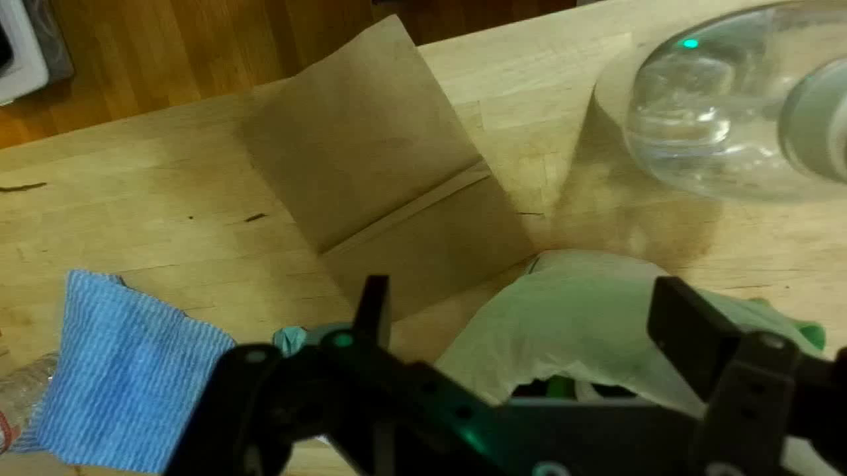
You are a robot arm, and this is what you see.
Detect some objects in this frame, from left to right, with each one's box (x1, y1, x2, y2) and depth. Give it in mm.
1. clear plastic bottle: [0, 353, 58, 454]; 468 mm
2. blue cloth: [13, 270, 235, 473]; 476 mm
3. brown paper bag: [245, 17, 533, 317]; 380 mm

